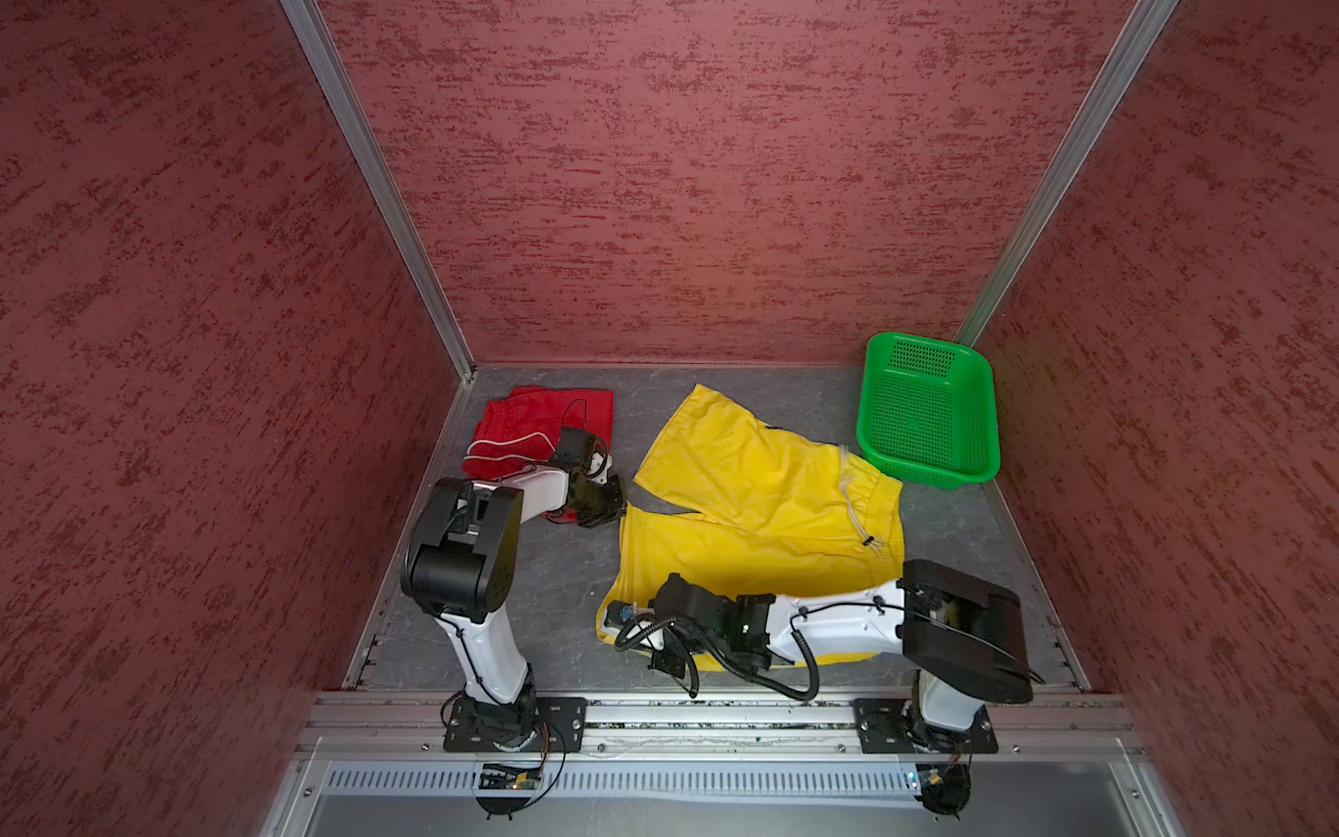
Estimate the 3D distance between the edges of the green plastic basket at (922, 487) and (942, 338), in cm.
39.9
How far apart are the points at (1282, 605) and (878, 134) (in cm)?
81.8
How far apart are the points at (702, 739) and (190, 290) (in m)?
0.87
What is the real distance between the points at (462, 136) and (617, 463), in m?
0.65
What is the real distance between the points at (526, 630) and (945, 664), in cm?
65.1
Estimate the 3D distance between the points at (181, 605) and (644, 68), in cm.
92.0
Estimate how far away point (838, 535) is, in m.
0.95
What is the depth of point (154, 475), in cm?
53.3
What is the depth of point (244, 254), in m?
0.64
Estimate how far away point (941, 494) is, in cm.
101.3
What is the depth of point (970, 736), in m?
0.62
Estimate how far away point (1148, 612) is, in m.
0.73
